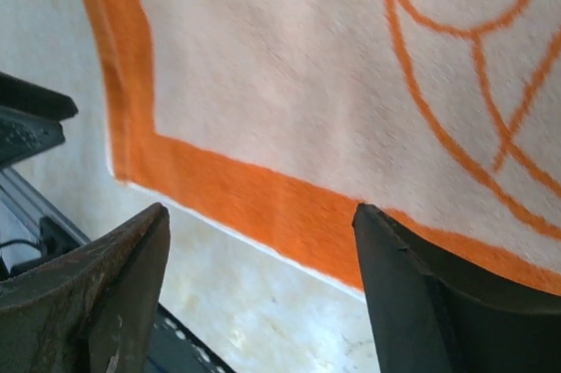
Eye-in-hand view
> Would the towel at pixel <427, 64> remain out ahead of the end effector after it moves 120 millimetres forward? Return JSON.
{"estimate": false}
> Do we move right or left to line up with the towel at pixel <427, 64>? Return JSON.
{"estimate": "right"}
